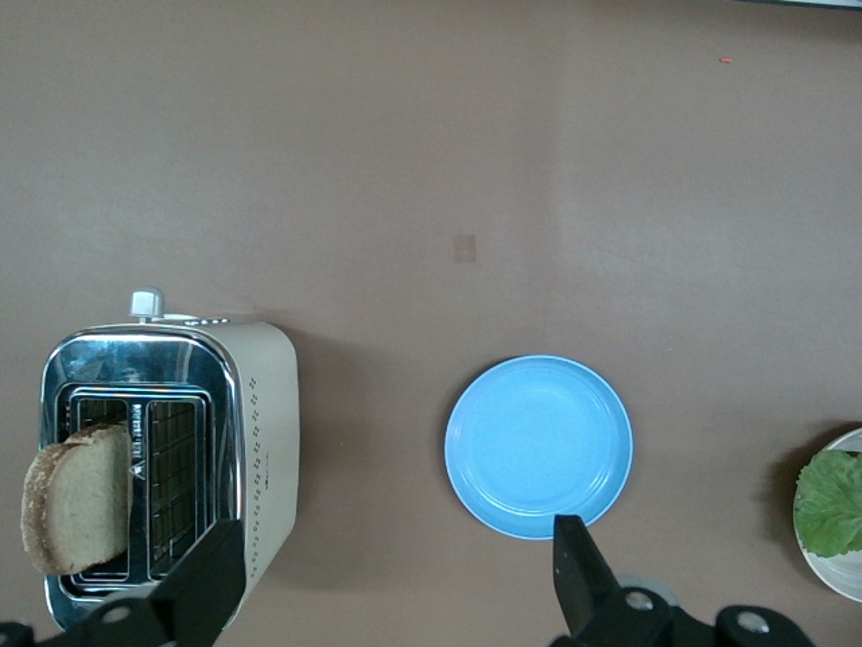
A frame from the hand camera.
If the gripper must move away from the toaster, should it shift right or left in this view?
right

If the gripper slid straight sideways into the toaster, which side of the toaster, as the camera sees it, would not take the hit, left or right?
left

